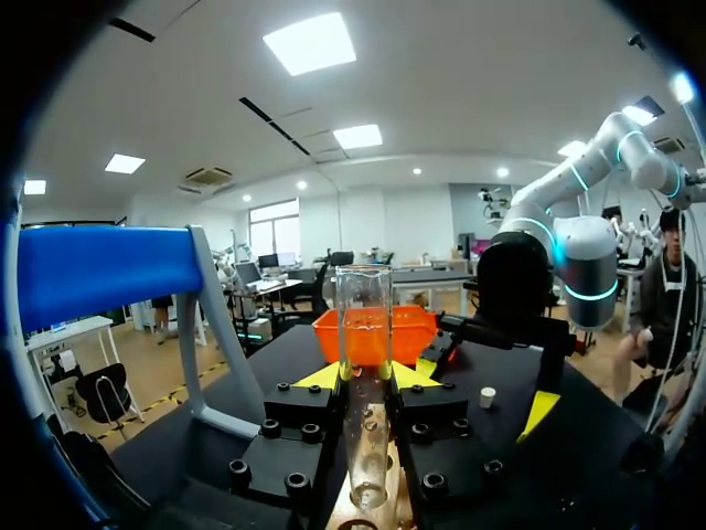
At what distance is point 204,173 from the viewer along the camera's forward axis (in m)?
3.04

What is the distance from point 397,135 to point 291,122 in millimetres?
1506

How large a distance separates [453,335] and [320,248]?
5.22 meters

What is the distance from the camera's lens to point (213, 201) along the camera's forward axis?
439.0cm

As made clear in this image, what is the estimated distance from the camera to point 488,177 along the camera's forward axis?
4.30 metres

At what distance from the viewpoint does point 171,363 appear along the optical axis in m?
1.78

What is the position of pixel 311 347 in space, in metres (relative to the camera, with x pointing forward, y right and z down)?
(0.553, -0.131, 0.175)

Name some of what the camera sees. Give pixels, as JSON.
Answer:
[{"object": "test tube", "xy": [364, 320]}]

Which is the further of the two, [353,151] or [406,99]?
[353,151]

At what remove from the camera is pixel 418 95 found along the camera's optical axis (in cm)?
192.8

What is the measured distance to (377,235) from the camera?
5.14m

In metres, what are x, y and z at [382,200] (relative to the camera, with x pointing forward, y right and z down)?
(5.046, 0.394, -1.701)

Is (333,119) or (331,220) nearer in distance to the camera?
(333,119)

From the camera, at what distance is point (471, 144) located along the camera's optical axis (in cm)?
303.5

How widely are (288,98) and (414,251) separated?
13.079 ft

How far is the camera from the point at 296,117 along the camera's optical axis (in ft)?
7.25

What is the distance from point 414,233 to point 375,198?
1.18 m

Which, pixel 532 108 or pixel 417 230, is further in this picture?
pixel 417 230
